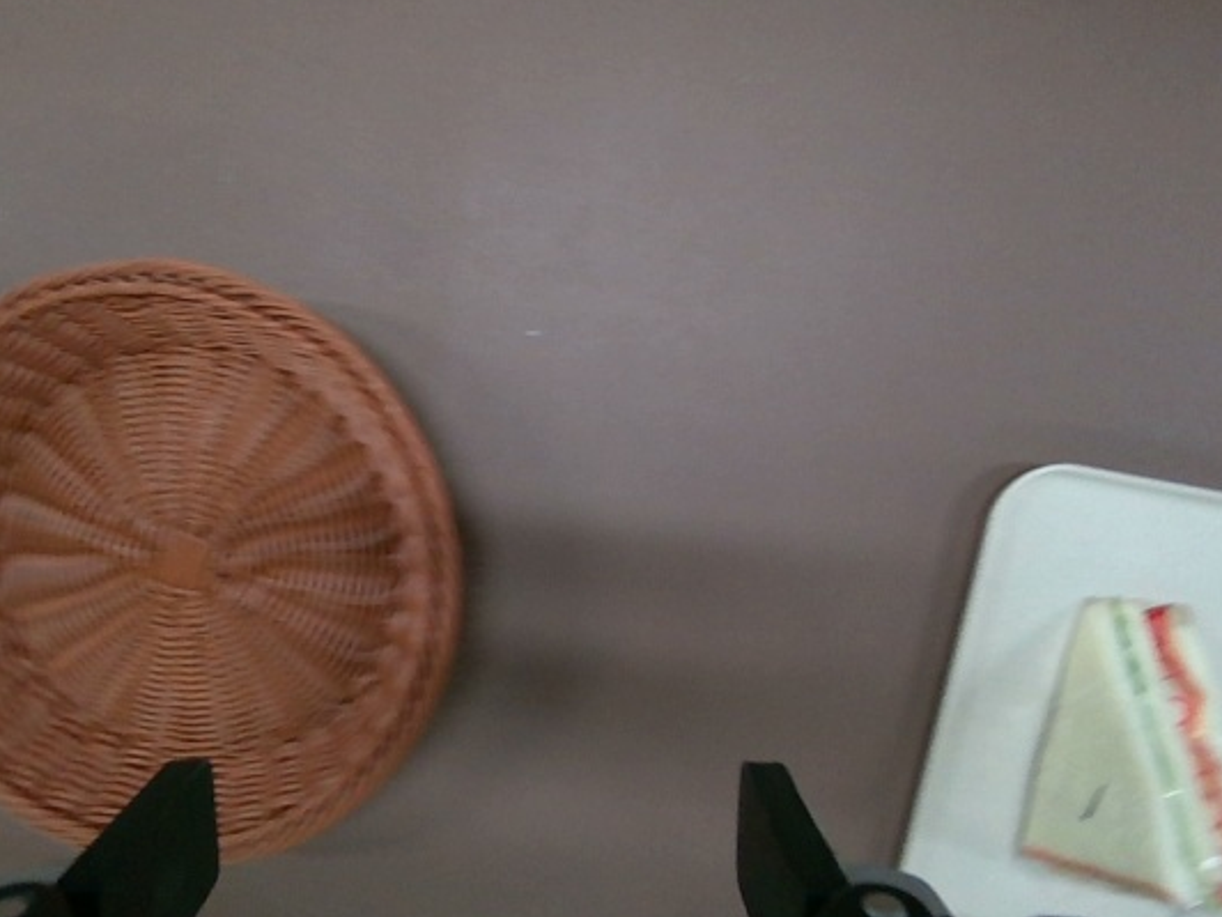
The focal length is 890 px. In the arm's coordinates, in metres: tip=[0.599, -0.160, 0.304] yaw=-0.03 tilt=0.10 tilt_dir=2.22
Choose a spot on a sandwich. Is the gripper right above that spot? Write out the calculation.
Sandwich: pixel (1142, 757)
Spot straight below the gripper: (559, 538)
Gap right in the image ≈ 0.259 m
Gap up in the image ≈ -0.088 m
Image right, in the arm's axes = (cos(yaw), sin(yaw)) = (cos(-0.03), sin(-0.03)) = (1.000, -0.030)
Image up, in the arm's axes = (-sin(yaw), cos(yaw)) = (0.030, 1.000)
Move = gap right × image right + gap up × image up = 0.259 × (1.000, -0.030) + (-0.088) × (0.030, 1.000) = (0.256, -0.096) m
Target = tip + move = (0.599, -0.160) + (0.256, -0.096) = (0.855, -0.256) m
Distance to move = √(0.256² + (-0.096)²) = 0.273 m
Lined up (within 0.02 m)? 0.273 ≥ 0.02, so no
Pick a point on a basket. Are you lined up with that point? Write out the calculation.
Basket: pixel (157, 550)
Spot straight below the gripper: (559, 538)
Gap right in the image ≈ -0.210 m
Gap up in the image ≈ -0.003 m
Image right, in the arm's axes = (cos(yaw), sin(yaw)) = (cos(-0.03), sin(-0.03)) = (1.000, -0.030)
Image up, in the arm's axes = (-sin(yaw), cos(yaw)) = (0.030, 1.000)
Move = gap right × image right + gap up × image up = -0.210 × (1.000, -0.030) + (-0.003) × (0.030, 1.000) = (-0.210, 0.003) m
Target = tip + move = (0.599, -0.160) + (-0.210, 0.003) = (0.389, -0.157) m
Distance to move = √((-0.210)² + 0.003²) = 0.210 m
Lined up (within 0.02 m)? 0.210 ≥ 0.02, so no
